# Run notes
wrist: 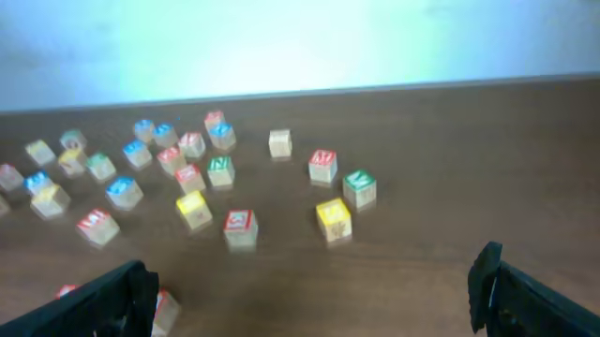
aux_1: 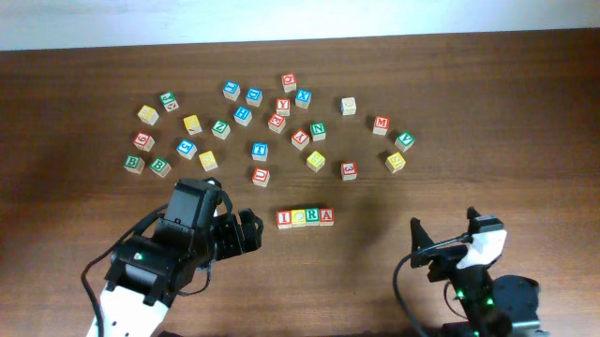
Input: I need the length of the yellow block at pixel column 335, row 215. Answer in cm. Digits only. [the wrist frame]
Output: 5.1
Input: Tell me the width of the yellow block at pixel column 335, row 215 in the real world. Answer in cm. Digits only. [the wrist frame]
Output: 3.5
